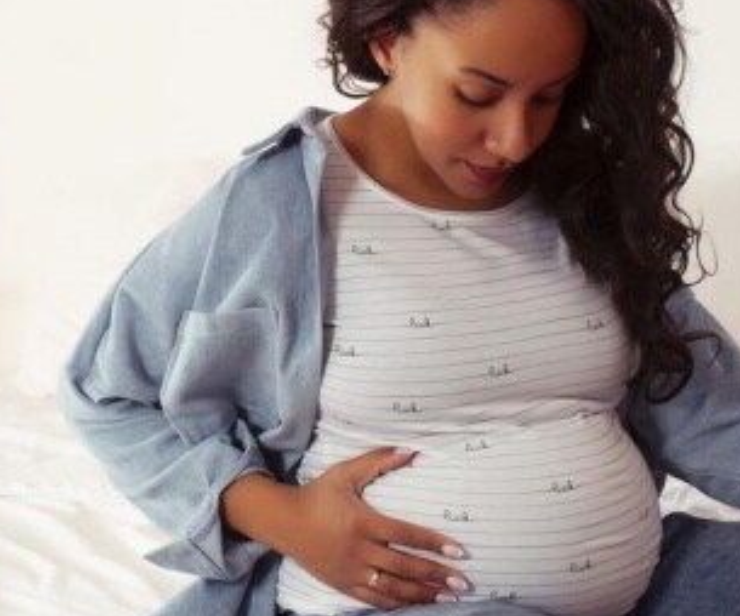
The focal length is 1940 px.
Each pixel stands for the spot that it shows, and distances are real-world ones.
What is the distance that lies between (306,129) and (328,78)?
1.60m

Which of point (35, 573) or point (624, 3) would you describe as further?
point (35, 573)

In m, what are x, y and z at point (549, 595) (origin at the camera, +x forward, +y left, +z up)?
(1.27, -0.12, -0.19)

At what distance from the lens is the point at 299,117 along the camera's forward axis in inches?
54.8

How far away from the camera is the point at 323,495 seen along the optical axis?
127cm

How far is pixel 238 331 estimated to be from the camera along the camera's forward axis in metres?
1.32

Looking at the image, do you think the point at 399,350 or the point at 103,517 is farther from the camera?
the point at 103,517

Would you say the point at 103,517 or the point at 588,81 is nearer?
the point at 588,81

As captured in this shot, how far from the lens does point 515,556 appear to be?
1261 millimetres

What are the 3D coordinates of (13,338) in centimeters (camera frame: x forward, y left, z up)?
(347, 64, -5)

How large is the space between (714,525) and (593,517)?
16 centimetres

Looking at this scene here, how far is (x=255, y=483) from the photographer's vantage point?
130cm

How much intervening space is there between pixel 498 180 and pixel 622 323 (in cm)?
14

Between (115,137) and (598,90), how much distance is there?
1.98m

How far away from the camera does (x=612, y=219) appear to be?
140cm

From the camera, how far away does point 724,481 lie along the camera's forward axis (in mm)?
1400

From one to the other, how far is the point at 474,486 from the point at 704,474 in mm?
223

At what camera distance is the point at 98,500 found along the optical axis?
200cm

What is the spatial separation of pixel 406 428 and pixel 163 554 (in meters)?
0.19

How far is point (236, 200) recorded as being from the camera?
4.41ft

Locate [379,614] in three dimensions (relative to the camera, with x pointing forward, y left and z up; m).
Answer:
(1.25, -0.01, -0.20)
